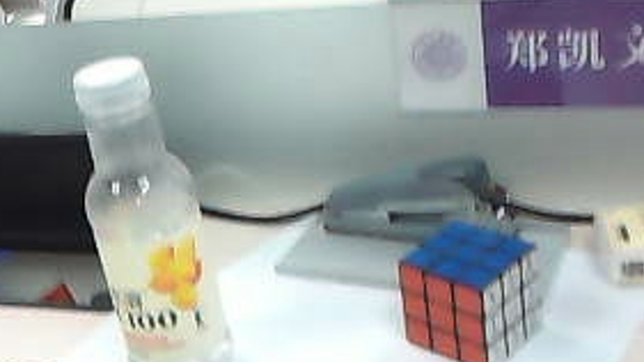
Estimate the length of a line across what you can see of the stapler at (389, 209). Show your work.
Actual size ≈ 12.4 cm
Endpoints: (323, 223), (491, 188)
Size in pixels = √((491 - 323)² + (223 - 188)²) = 172 px
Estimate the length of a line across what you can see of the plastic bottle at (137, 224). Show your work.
Actual size ≈ 6.1 cm
Endpoints: (95, 235), (197, 210)
Size in pixels = √((197 - 95)² + (235 - 210)²) = 105 px
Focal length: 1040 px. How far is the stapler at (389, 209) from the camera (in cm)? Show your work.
Distance = focal length × actual size / size in pixels = 1040 × 12.4 / 172 = 75.0 cm
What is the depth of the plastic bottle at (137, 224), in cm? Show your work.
Distance = focal length × actual size / size in pixels = 1040 × 6.1 / 105 = 60.4 cm
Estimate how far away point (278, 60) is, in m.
0.770
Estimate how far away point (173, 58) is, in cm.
80.7
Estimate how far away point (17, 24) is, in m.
0.825
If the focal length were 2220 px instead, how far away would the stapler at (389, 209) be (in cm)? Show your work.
Distance = focal length × actual size / size in pixels = 2220 × 12.4 / 172 = 160.0 cm
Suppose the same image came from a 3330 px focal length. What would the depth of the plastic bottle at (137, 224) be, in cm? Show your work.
Distance = focal length × actual size / size in pixels = 3330 × 6.1 / 105 = 193.5 cm
